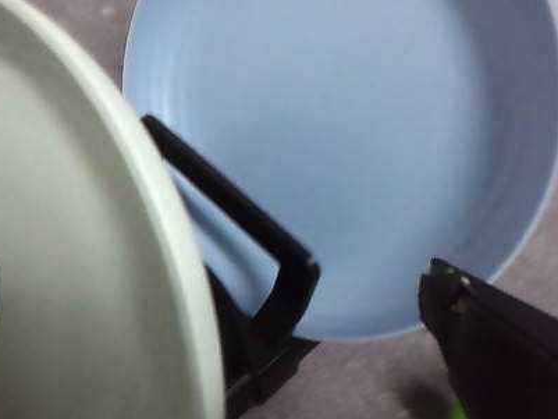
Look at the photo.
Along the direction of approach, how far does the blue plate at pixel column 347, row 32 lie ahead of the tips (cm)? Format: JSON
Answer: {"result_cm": 16.1}
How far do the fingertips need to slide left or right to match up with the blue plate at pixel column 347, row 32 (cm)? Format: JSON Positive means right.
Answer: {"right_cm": 5.8}
